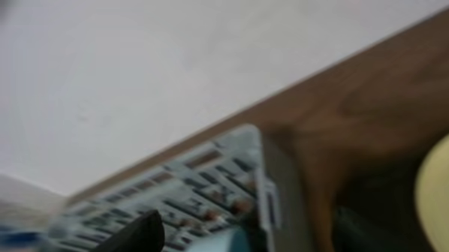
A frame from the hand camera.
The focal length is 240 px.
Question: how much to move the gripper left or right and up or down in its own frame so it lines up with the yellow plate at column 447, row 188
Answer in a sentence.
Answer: The sideways and vertical offset from the gripper's axis to the yellow plate at column 447, row 188 is 202 mm to the right and 79 mm down.

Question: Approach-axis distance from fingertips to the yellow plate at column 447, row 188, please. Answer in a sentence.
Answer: The remaining forward travel before the fingers are even with the yellow plate is 119 mm.

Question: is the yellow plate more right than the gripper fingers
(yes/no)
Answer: yes

